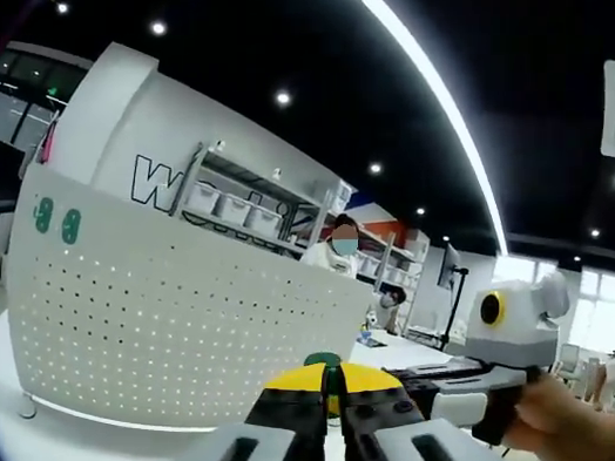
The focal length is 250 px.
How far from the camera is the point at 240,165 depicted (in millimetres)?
2230

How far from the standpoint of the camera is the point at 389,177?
3.833 metres

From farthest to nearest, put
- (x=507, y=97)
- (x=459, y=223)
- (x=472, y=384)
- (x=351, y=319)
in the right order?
(x=459, y=223), (x=507, y=97), (x=351, y=319), (x=472, y=384)

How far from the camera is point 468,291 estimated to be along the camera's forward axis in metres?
4.666

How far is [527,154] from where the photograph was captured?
1946 mm

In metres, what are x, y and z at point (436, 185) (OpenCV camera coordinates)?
(2.048, -0.750, 3.571)

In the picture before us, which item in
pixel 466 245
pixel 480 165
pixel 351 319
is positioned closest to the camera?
pixel 351 319

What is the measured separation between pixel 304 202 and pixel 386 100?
1.501m

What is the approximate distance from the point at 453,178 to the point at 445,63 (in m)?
2.046

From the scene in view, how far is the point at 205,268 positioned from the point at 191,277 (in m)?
0.025

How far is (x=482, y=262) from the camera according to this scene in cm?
471.6

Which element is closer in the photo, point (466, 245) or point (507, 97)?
point (507, 97)

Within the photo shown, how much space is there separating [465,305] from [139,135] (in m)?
6.494

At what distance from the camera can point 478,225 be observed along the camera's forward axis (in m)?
4.181

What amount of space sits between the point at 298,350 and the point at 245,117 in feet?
9.724

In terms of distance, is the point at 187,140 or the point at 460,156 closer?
the point at 187,140

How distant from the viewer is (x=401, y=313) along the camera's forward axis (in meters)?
4.474

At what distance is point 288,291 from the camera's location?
0.422m

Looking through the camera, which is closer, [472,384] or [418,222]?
[472,384]

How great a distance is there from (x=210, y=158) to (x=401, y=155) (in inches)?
97.31

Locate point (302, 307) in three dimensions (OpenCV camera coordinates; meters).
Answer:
(-0.011, 0.142, 0.442)

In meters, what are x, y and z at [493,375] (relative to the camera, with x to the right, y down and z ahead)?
(0.111, 0.087, 0.099)

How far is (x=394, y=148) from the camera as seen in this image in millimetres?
3087
